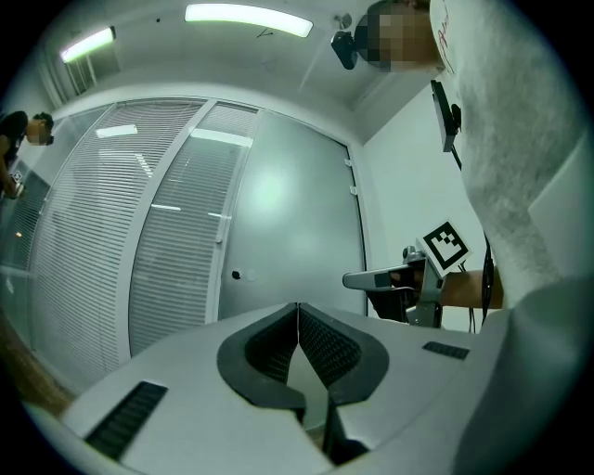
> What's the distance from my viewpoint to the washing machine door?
no washing machine door in this image
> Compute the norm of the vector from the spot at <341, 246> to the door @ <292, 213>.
13.7 inches
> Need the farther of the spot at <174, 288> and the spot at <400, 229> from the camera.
the spot at <400, 229>
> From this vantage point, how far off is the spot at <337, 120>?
52.7 inches
